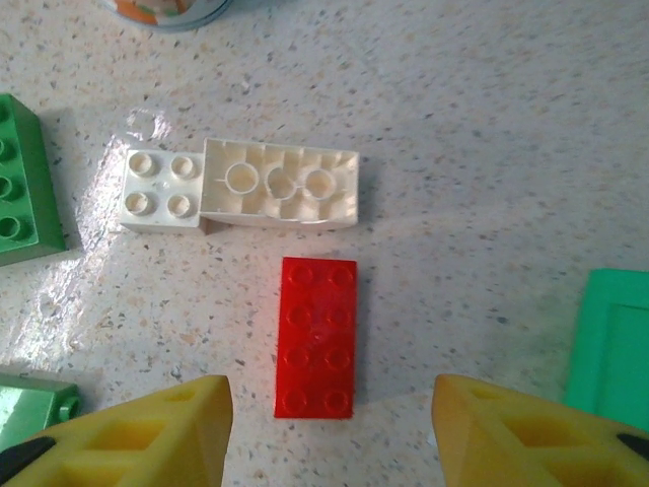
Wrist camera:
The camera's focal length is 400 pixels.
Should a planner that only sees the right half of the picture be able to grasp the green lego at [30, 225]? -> no
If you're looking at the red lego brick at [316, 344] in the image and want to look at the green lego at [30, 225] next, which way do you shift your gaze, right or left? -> left
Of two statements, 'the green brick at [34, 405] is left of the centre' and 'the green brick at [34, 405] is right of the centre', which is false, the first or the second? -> the second
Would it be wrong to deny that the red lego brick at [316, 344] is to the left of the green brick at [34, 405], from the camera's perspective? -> no
